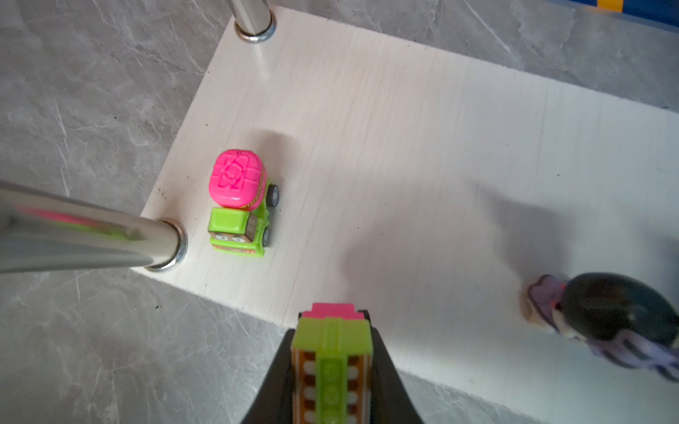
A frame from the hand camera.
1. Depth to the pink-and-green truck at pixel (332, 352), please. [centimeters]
7.1
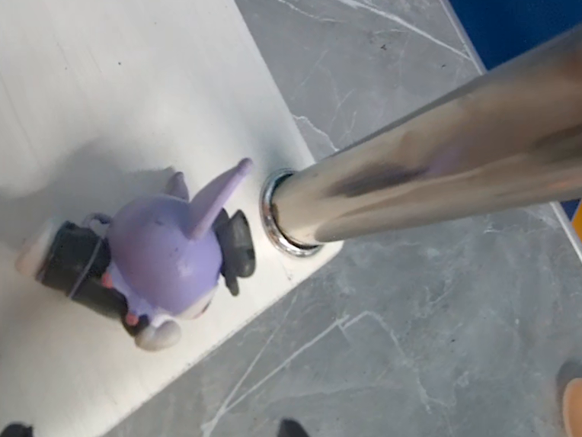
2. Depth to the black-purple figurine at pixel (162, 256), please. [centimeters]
12.4
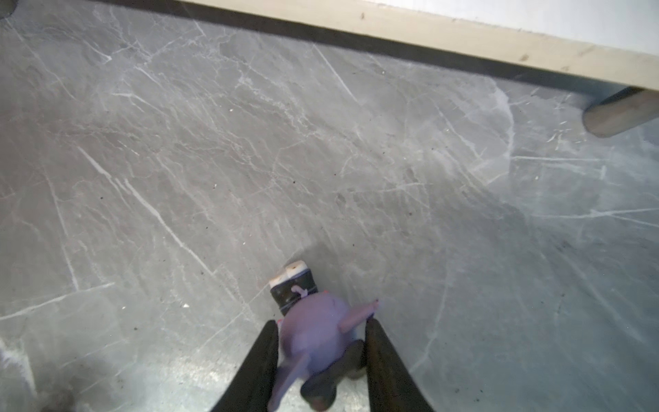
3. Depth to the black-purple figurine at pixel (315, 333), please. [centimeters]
9.3
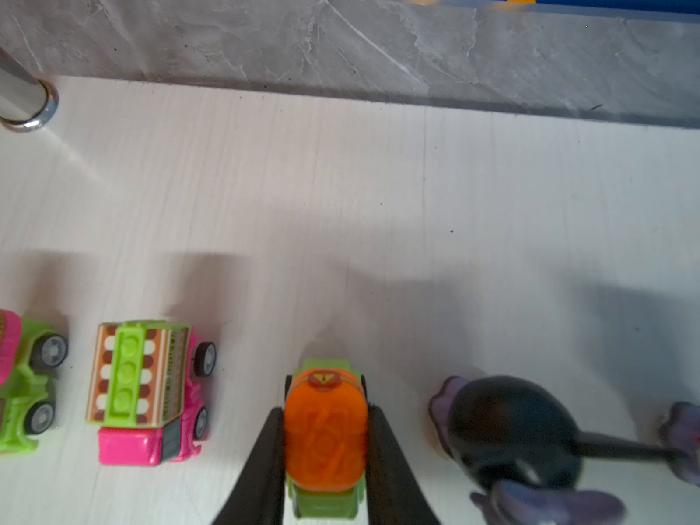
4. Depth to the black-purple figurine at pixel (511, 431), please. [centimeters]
8.4
